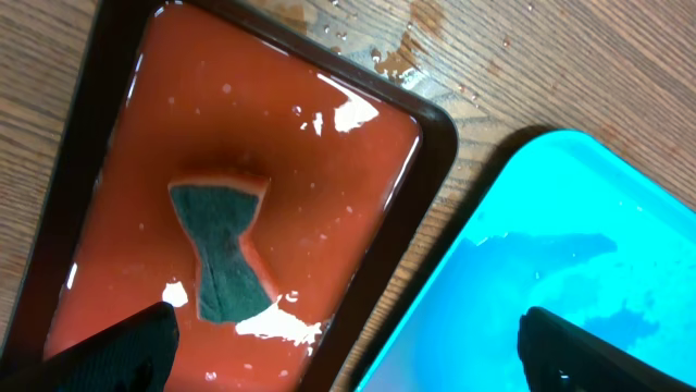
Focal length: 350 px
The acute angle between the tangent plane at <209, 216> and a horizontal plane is 7 degrees.
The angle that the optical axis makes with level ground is 68 degrees.
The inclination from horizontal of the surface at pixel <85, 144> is 82 degrees.
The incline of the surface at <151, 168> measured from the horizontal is 0 degrees.
